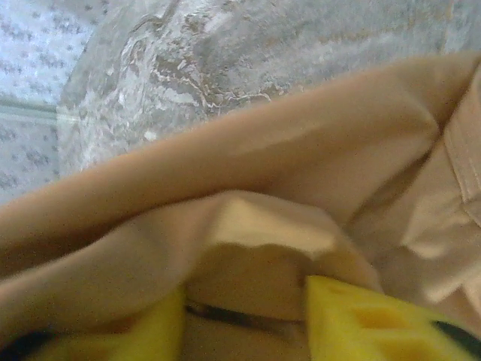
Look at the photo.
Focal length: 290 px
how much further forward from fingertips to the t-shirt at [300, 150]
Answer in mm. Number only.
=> 34
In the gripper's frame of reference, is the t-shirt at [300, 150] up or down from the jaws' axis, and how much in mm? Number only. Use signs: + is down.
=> -36
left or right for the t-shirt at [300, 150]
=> right
